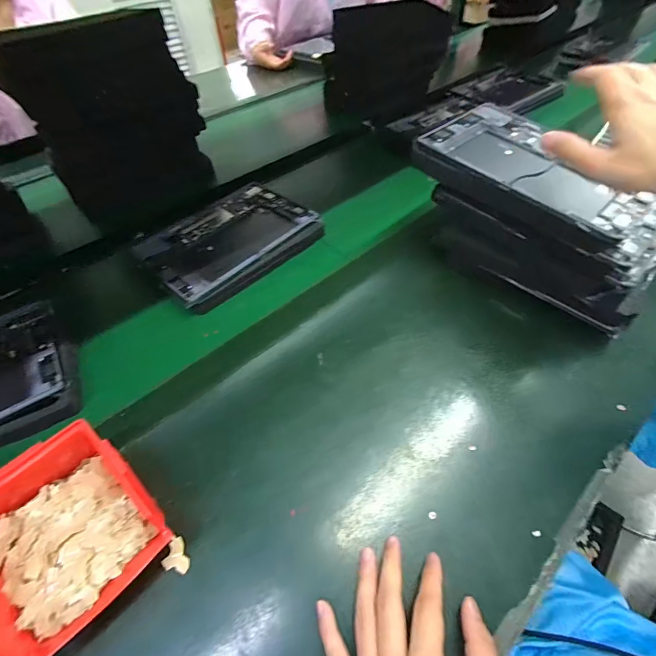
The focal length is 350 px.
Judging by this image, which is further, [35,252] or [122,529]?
[35,252]

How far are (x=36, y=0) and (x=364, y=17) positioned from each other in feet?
2.812

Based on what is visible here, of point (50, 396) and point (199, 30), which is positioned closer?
point (50, 396)

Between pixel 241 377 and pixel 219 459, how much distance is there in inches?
3.68

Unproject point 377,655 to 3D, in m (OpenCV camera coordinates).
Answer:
(0.035, 0.229, 0.247)

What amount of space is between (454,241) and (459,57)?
3.985 ft

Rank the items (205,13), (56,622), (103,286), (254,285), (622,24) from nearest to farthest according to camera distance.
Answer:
(56,622) < (254,285) < (103,286) < (622,24) < (205,13)

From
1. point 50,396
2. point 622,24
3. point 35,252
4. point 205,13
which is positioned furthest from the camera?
point 205,13

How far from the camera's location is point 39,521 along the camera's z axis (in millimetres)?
307

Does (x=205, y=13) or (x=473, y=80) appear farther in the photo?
(x=205, y=13)

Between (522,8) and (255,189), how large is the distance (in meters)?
1.288

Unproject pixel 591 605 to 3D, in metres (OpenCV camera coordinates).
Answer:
(0.291, 0.306, 0.390)

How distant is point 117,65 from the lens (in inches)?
23.04

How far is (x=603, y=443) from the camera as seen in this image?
369 mm

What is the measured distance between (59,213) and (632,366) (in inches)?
38.61

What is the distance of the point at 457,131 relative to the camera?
1.543 feet

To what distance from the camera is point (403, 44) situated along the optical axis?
2.655 ft

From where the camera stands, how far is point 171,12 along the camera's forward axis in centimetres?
204.3

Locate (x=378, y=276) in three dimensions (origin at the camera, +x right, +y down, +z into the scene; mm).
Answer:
(73, -75, 513)

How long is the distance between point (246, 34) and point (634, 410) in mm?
1416

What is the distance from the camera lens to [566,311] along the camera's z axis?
440mm

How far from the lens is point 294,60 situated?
3.514 feet

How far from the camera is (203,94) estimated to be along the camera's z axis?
2389 mm
